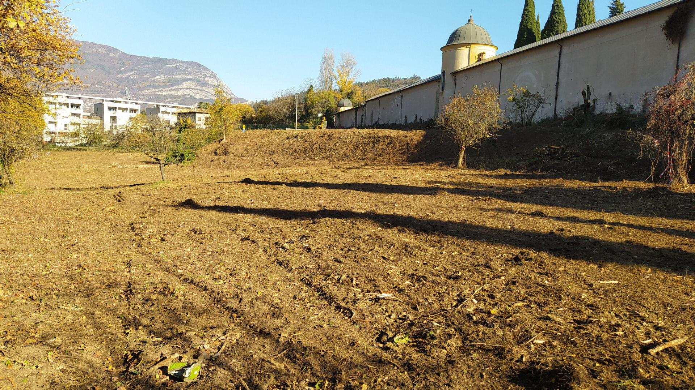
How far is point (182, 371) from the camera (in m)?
3.20
